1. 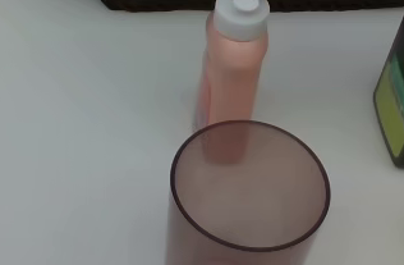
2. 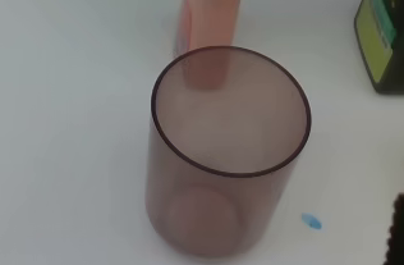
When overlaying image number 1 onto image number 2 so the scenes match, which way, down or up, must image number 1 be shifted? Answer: up
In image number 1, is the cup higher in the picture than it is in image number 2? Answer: no
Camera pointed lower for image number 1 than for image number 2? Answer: no
